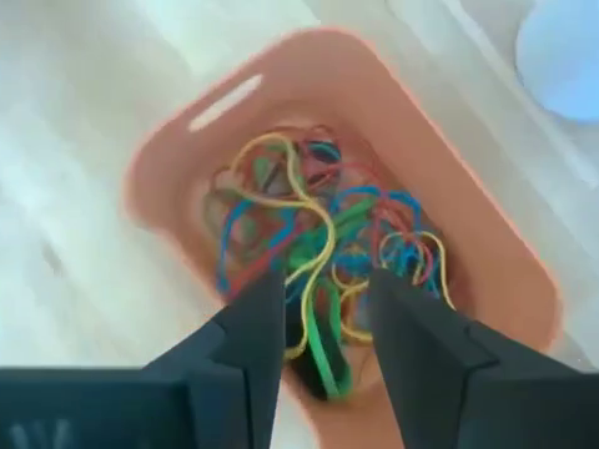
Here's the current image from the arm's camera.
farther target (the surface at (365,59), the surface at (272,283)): The surface at (365,59).
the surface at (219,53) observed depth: 10.3 inches.
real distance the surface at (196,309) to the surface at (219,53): 6.5 inches.
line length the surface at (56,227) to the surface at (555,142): 13.3 inches.
